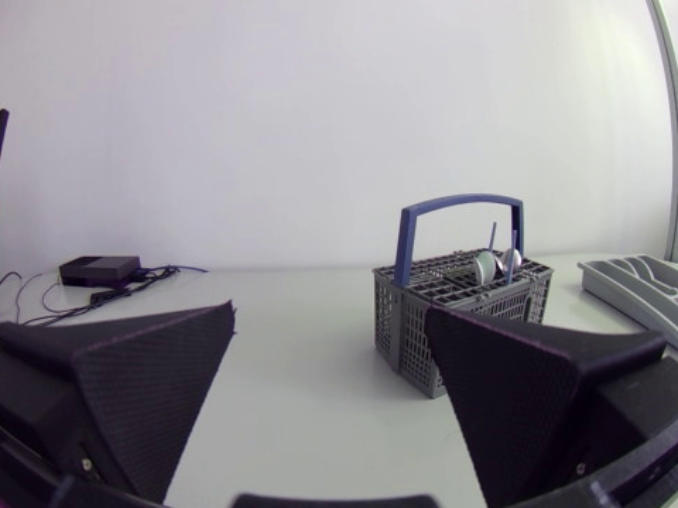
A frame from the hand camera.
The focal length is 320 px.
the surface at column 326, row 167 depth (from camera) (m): 0.76
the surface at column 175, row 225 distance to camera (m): 0.79
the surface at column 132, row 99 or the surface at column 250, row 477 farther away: surface at column 132, row 99
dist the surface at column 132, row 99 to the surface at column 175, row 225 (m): 0.39
